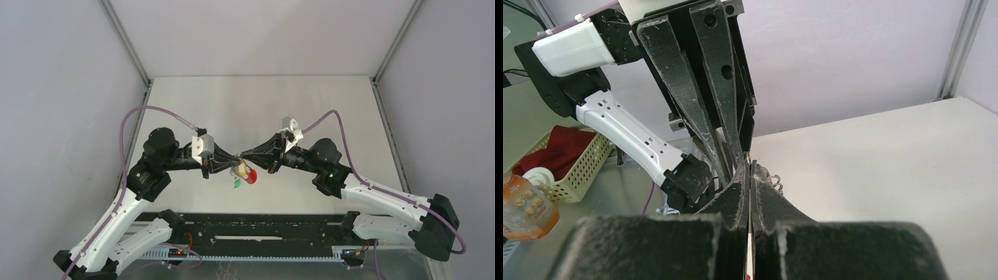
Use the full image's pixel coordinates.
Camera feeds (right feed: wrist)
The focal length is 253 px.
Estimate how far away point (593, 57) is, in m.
0.320
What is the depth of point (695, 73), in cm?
16.4
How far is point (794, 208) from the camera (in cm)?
8.3
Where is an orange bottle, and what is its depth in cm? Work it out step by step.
Position in the image: (526, 206)
Edge pixels: (531, 182), (531, 240)
Size in the image = 240 - 182 = 58 px
Physical size ≈ 12.5 cm
Distance from the camera = focal length × physical size / size in the image = 253 × 12.5 / 58 = 54.5 cm
